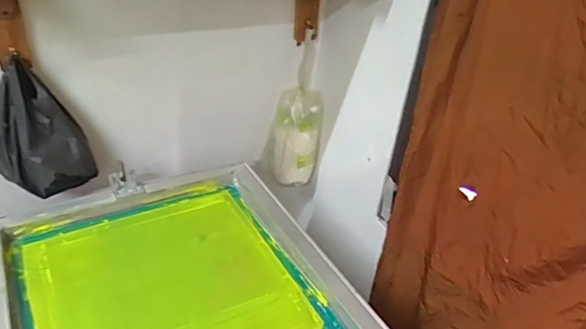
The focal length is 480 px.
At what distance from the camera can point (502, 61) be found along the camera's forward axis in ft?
2.198

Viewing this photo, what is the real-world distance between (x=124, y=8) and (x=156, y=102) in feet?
0.647

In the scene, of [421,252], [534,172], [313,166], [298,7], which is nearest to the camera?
[534,172]

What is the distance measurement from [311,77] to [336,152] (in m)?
0.179

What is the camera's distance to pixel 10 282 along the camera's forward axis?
690mm

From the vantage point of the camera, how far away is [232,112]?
42.65 inches

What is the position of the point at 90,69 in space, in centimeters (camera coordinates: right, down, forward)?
(-37.2, -17.5, 87.9)

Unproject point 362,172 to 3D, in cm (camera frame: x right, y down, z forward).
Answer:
(14.7, 1.8, 101.2)

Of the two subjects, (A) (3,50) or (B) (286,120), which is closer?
(A) (3,50)

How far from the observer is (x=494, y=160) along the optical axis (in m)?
0.719

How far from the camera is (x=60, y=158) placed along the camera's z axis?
2.680 feet

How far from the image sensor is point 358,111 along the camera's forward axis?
98.2cm

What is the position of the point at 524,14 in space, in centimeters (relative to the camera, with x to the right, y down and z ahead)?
(30.3, -19.7, 62.6)

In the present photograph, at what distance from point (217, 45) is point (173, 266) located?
19.20 inches

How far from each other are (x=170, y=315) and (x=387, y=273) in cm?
48.8

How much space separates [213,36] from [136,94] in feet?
0.645

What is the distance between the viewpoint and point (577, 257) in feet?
2.060

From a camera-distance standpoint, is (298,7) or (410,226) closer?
(410,226)

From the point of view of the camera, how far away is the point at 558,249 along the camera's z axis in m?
0.646

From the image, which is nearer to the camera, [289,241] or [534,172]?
[534,172]

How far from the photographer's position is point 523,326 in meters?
0.715

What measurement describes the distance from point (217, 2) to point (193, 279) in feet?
1.819

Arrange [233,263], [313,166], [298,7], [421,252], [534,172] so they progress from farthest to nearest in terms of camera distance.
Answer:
[313,166], [298,7], [421,252], [233,263], [534,172]
